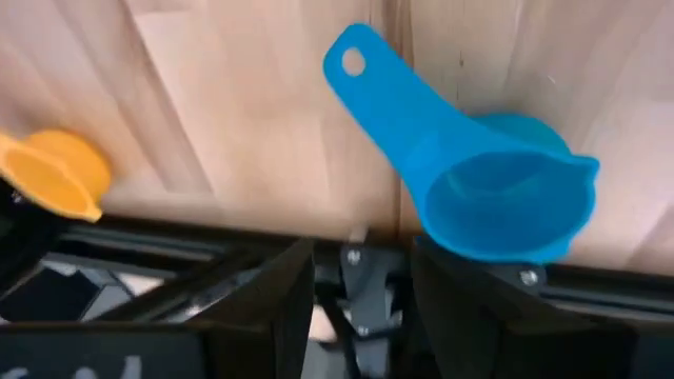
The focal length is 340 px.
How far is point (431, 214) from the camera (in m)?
0.170
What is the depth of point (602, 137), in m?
0.163
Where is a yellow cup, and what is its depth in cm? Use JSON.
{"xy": [55, 167], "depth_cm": 23.9}
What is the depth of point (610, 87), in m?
0.147
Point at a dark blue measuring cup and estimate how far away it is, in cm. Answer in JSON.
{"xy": [499, 183], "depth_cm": 18.3}
